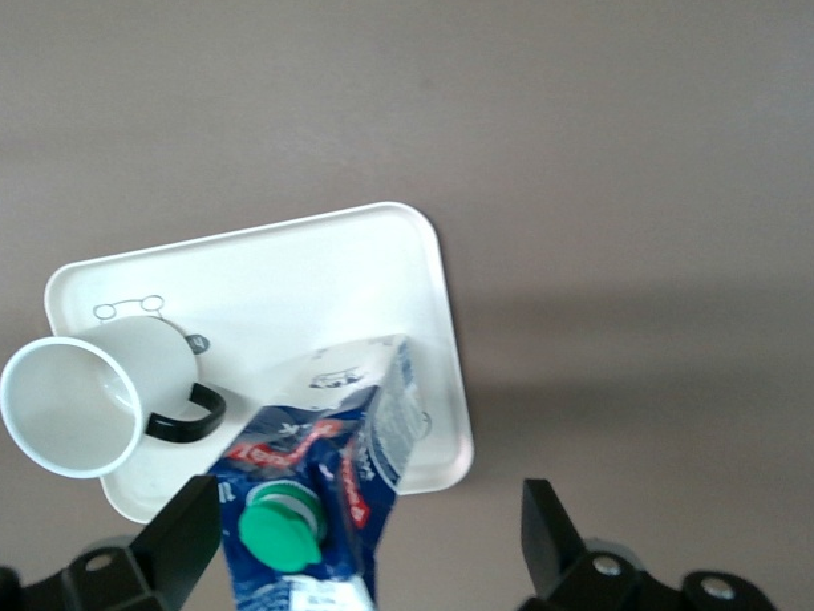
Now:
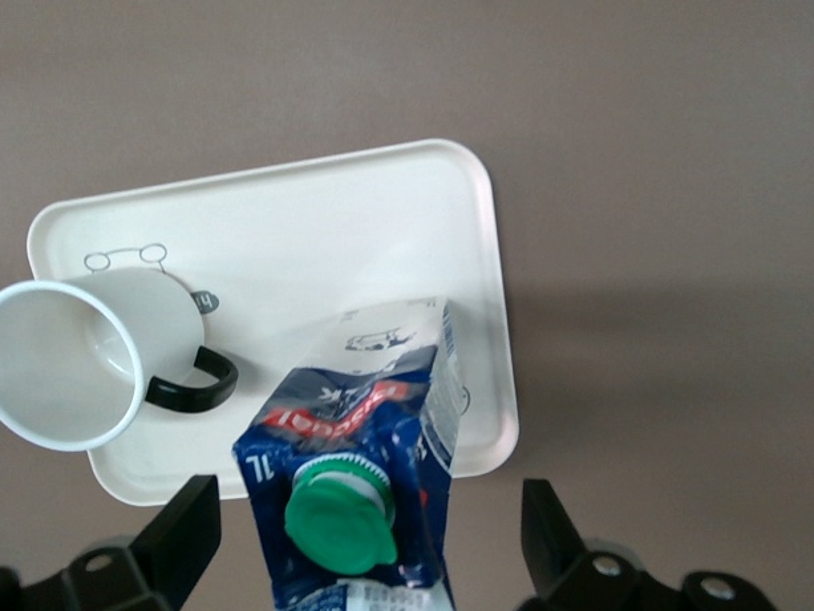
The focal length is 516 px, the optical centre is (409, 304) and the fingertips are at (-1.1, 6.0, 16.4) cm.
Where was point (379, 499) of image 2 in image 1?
[311, 515]
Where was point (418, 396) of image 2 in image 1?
[347, 432]
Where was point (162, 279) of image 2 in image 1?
[160, 327]
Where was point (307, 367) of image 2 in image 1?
[273, 405]
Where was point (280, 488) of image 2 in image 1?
[238, 507]
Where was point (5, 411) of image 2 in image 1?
[30, 446]
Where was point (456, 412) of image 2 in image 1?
[411, 436]
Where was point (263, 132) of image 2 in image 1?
[242, 198]
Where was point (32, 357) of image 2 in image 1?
[51, 399]
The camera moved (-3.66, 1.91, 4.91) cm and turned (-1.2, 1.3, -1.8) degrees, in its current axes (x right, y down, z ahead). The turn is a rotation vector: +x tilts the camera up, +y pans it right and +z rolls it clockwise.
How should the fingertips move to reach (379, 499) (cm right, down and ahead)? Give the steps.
In image 1: (311, 515)
Lens distortion: small
Without the rotation = (311, 515) rotated by (1.2, -1.3, 1.8) degrees = (293, 500)
Disparity in x = 293 - 379 = -86 px
Pixels from centre = 293 - 409 = -116 px
Depth = (focal length * move right - pixels from centre * move ahead) / disparity = (516 * (-3.66) - (-116) * 4.91) / (-86) = (-1888.56 - (-569.56)) / (-86) = -1319 / (-86) = 15.3 cm
Right of the camera = (x - centre x) * depth / focal length = (379 - 409) * 15.3 / 516 = -0.9 cm
Down from the camera = (y - centre y) * depth / focal length = (499 - 304) * 15.3 / 516 = 5.8 cm
Offset = (right, down, depth) - fingertips = (-0.9, 5.8, 15.3) - (-1.1, 6.0, 16.4) = (0.2, -0.2, -1.1) cm
Between the fingers? yes
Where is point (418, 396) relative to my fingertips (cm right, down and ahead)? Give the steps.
In image 1: (347, 432)
Lens distortion: small
Without the rotation = (347, 432) rotated by (1.2, -1.3, 1.8) degrees = (332, 419)
Disparity in x = 332 - 418 = -86 px
Pixels from centre = 332 - 409 = -77 px
Depth = (focal length * move right - pixels from centre * move ahead) / disparity = (516 * (-3.66) - (-77) * 4.91) / (-86) = (-1888.56 - (-378.07)) / (-86) = -1510.49 / (-86) = 17.6 cm
Right of the camera = (x - centre x) * depth / focal length = (418 - 409) * 17.6 / 516 = 0.3 cm
Down from the camera = (y - centre y) * depth / focal length = (396 - 304) * 17.6 / 516 = 3.1 cm
Offset = (right, down, depth) - fingertips = (0.3, 3.1, 17.6) - (-1.1, 6.0, 16.4) = (1.4, -2.9, 1.2) cm
Between the fingers? no
